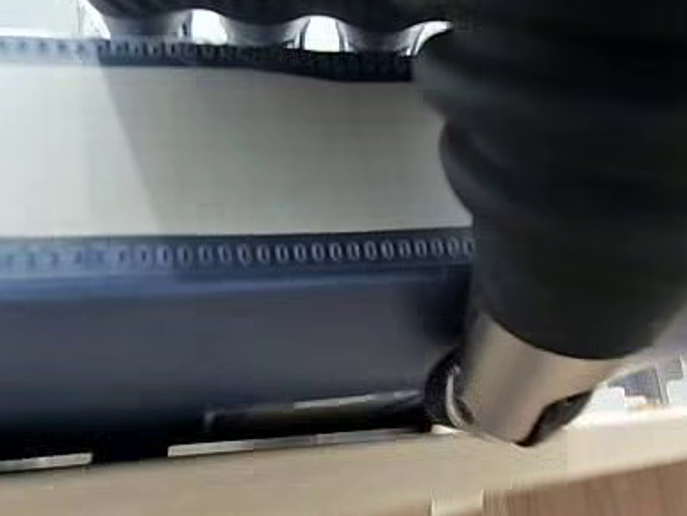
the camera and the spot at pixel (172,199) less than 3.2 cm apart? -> no
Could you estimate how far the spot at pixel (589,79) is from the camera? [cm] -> about 5.4 cm
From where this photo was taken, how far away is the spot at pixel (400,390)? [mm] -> about 119 mm
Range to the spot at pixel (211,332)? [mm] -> about 87 mm
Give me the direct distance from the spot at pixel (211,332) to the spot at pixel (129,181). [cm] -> about 2.6 cm
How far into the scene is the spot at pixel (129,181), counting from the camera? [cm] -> about 7.6 cm
